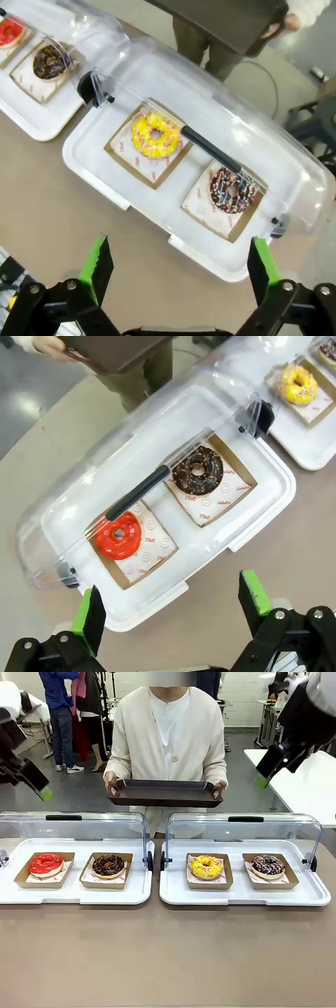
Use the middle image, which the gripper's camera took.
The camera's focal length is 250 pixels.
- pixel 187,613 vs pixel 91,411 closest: pixel 187,613
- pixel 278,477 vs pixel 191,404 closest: pixel 191,404
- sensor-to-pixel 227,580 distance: 447 millimetres
